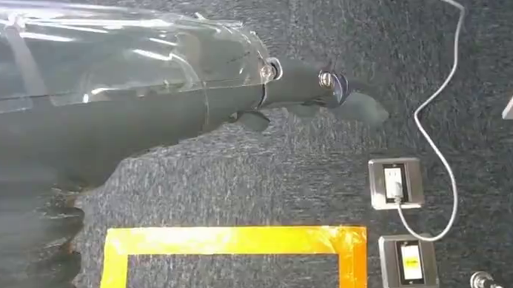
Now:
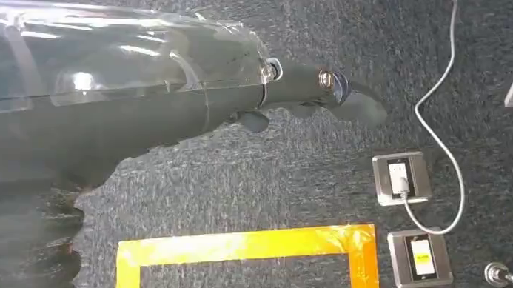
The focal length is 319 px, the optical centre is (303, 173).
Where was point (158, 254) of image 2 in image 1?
[147, 243]
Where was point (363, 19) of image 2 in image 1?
[368, 20]
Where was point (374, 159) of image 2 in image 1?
[370, 162]
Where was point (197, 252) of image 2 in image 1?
[187, 244]
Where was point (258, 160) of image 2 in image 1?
[254, 155]
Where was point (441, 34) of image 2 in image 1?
[445, 41]
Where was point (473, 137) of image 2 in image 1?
[469, 147]
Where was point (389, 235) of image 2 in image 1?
[380, 238]
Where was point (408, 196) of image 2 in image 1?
[402, 201]
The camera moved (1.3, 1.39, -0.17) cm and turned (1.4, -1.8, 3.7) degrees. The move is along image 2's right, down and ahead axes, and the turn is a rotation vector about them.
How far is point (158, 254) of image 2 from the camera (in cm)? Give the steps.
Same point in image 1: (147, 243)
Lens distortion: small
With the camera's turn undone = (147, 243) rotated by (-1.4, 1.8, -3.7) degrees = (163, 260)
Shift in y = 260 - 254 = 6 px, too small to triangulate
Estimated depth ≈ 73.9 cm
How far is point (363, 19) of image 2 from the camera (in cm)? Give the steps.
Same point in image 1: (368, 20)
Lens distortion: small
With the camera's turn undone = (368, 20) rotated by (-1.4, 1.8, -3.7) degrees = (368, 24)
Shift in x = 368 - 363 = 5 px, too small to triangulate
Estimated depth ≈ 82.5 cm
